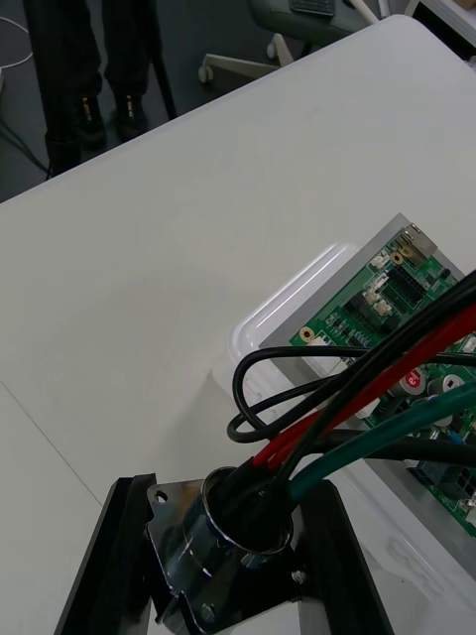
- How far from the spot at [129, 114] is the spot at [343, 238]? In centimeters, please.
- About 105.6 centimeters.
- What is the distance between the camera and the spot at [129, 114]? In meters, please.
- About 1.229 meters.
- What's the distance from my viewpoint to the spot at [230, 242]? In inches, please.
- About 16.4 inches.
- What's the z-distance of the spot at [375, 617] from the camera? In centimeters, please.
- About 6.4 centimeters.
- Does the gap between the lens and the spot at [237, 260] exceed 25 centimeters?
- Yes.
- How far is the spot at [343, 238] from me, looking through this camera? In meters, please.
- About 0.454 meters.
